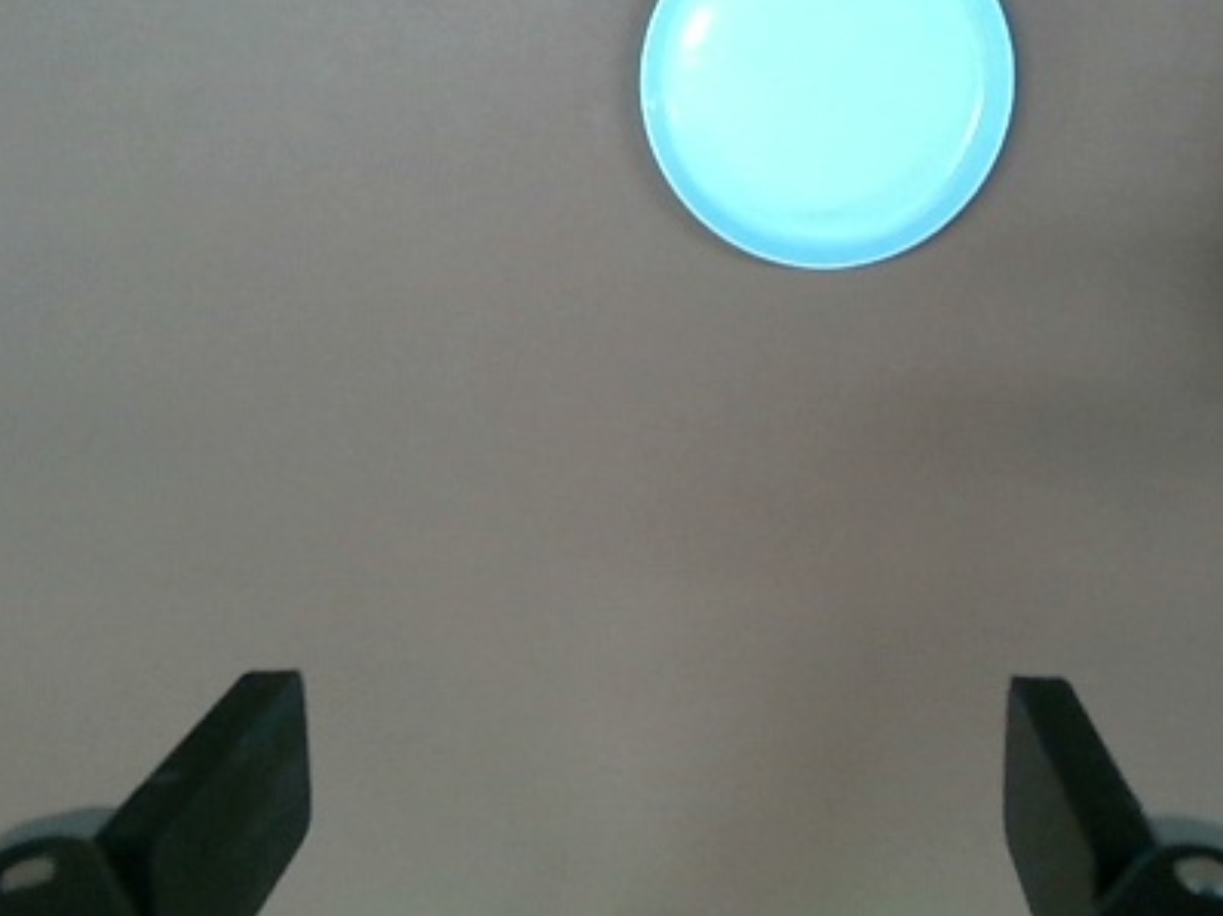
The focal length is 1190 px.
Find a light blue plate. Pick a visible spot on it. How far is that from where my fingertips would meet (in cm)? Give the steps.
Where the fingertips would meet: pixel (655, 744), depth ≈ 16.4 cm
Light blue plate: pixel (826, 68), depth ≈ 59.9 cm
Ahead = object depth - fingertip depth = 59.9 - 16.4 = 43.5 cm
Right of the fingertips ≈ 5.9 cm
Down from the fingertips ≈ -17.6 cm
Total distance = sqrt(ahead^2 + right^2 + down^2) = sqrt(43.5^2 + 5.9^2 + (-17.6)^2) = 47.3 cm
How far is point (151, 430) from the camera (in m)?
0.663
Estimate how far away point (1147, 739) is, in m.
0.663
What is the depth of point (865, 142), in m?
0.605
